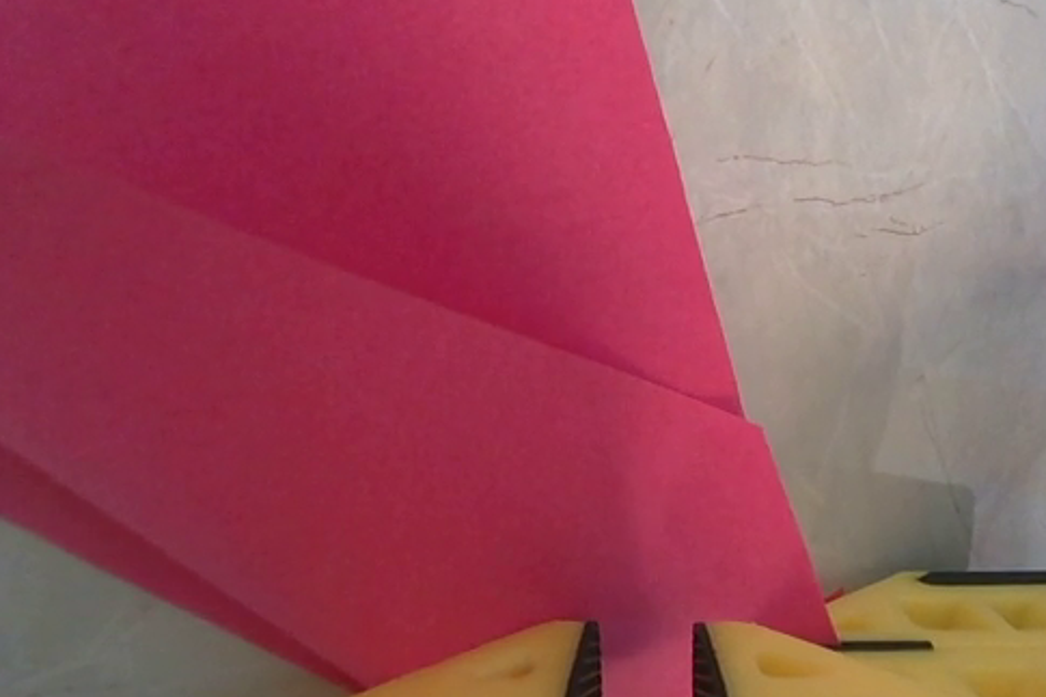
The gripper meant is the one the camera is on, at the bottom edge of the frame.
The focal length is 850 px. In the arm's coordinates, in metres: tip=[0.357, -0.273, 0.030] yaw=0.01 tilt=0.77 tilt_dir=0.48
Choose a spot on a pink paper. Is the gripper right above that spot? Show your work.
Pink paper: pixel (404, 480)
Going straight down, the gripper lands at: (622, 650)
Offset right in the picture ≈ -0.024 m
Offset up in the picture ≈ 0.024 m
Picture right, in the arm's axes = (cos(yaw), sin(yaw)) = (cos(0.01), sin(0.01)) = (1.000, 0.010)
Picture up, in the arm's axes = (-sin(yaw), cos(yaw)) = (-0.010, 1.000)
Move = offset right × picture right + offset up × picture up = -0.024 × (1.000, 0.010) + 0.024 × (-0.010, 1.000) = (-0.024, 0.024) m
New position = tip + move = (0.357, -0.273) + (-0.024, 0.024) = (0.333, -0.249) m
Distance to move = √((-0.024)² + 0.024²) = 0.034 m
Lined up (within 0.02 m)? 0.034 ≥ 0.02, so no
